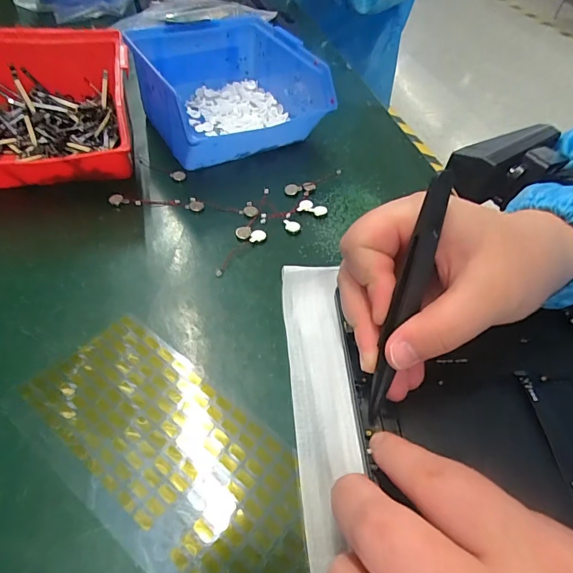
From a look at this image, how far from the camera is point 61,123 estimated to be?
0.313 m

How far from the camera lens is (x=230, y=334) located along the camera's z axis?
224 millimetres

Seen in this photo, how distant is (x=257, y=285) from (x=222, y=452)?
0.098 m

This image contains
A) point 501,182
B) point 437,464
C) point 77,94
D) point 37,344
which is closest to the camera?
point 437,464

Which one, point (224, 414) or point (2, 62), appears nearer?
point (224, 414)

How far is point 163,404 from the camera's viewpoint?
7.79 inches

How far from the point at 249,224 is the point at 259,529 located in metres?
0.179

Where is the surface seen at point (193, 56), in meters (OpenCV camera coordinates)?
(-0.080, -0.199, 0.356)

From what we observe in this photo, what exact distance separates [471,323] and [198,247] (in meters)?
0.164

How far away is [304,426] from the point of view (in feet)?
0.630

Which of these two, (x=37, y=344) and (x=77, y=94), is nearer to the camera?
(x=37, y=344)

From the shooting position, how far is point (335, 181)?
32.0 centimetres

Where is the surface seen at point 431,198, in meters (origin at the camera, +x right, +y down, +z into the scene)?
(0.061, -0.038, 0.178)

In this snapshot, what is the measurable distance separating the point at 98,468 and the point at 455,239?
0.585ft

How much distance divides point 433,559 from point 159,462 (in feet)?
0.368

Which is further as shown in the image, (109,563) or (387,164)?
(387,164)

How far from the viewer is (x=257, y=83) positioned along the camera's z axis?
1.277ft

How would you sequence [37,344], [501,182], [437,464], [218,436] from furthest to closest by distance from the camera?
[501,182] > [37,344] > [218,436] > [437,464]

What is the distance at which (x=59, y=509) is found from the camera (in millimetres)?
165

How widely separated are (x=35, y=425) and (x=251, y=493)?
9.8 cm

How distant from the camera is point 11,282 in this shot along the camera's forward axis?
0.234 metres

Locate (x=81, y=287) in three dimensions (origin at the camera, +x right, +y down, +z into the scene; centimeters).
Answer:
(-11.4, 0.0, 23.4)

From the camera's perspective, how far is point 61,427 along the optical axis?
18.4 cm
